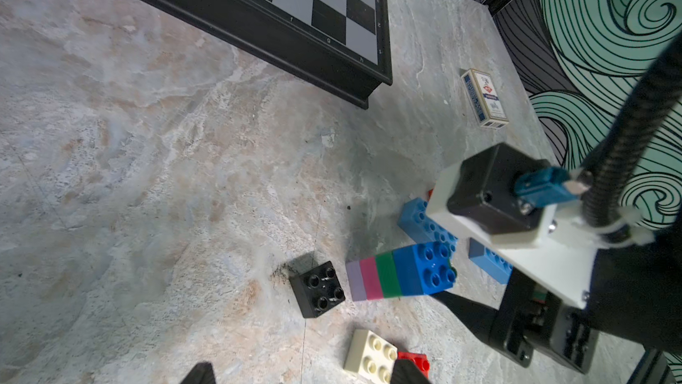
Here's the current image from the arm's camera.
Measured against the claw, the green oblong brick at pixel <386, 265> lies right.
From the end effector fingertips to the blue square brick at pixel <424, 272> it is 13.2 cm.
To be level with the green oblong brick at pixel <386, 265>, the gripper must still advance 11.3 cm.
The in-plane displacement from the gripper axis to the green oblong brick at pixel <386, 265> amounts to 6.5 cm right and 4.2 cm down.
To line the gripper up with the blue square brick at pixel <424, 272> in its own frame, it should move 8.6 cm right and 3.4 cm down.
